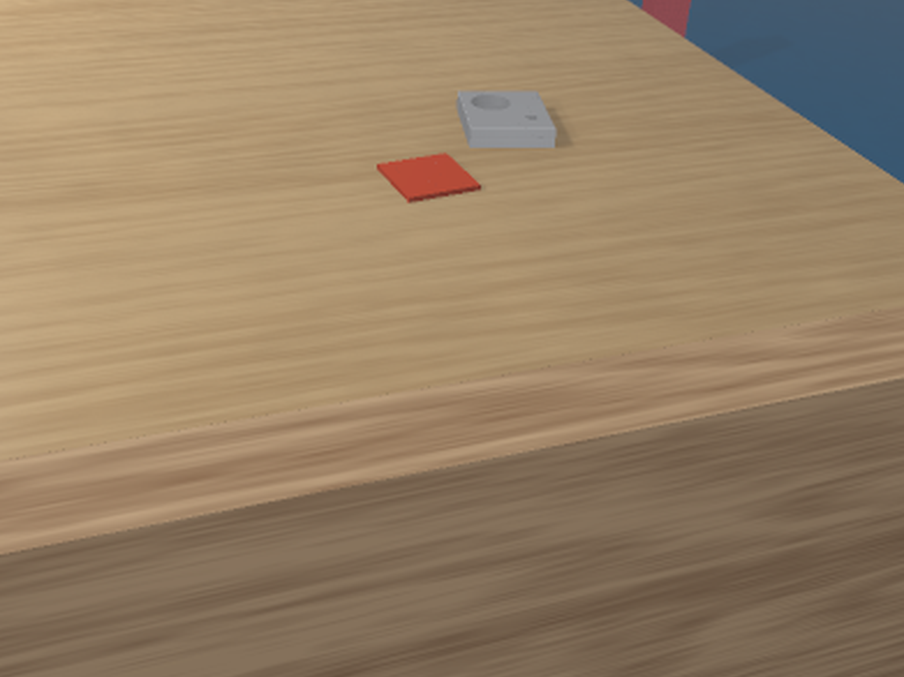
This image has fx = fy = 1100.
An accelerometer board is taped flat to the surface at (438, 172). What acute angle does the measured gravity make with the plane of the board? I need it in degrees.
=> 90°
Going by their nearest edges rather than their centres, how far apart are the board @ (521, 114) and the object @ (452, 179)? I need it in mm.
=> 23 millimeters
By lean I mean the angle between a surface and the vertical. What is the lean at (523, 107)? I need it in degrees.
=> 89°
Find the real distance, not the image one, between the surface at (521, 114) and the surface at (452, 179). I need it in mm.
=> 97 millimeters
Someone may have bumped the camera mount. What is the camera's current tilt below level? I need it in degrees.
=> 35°
